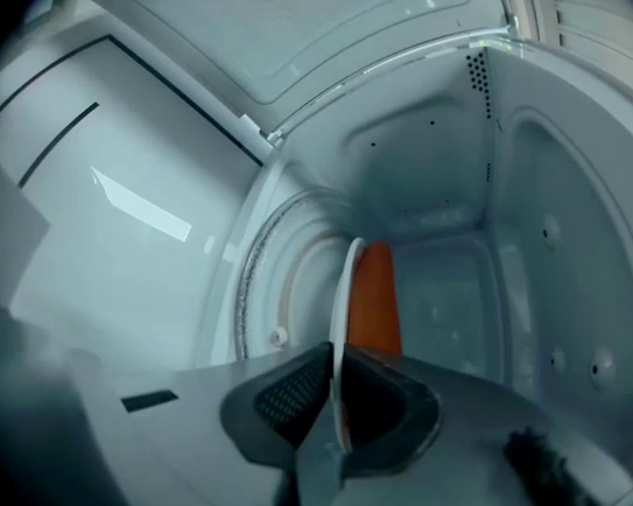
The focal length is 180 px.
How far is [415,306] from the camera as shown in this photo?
275 millimetres

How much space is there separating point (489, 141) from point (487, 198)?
94 mm

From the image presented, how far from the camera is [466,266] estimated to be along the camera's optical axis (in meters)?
0.24

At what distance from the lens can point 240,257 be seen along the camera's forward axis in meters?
0.10

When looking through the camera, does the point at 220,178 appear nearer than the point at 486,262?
Yes

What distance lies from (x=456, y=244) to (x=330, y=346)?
0.30 meters

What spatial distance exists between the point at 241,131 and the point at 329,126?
8.9 cm

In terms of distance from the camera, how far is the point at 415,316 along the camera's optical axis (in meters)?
0.27

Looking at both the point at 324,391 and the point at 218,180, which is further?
the point at 218,180

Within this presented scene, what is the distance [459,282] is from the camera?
0.24 meters

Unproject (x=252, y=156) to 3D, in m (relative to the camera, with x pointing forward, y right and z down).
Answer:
(0.164, -0.067, -0.097)

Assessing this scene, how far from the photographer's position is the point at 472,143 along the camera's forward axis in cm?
13.2

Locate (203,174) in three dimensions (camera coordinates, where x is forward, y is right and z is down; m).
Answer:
(0.126, -0.093, -0.063)

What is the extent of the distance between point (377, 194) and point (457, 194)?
0.395 feet

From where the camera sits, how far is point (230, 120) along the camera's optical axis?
0.14m

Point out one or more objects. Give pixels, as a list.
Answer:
- white plate (343, 296)
- turntable ring (253, 272)

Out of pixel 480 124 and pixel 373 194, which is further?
pixel 373 194

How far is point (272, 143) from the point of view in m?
0.17
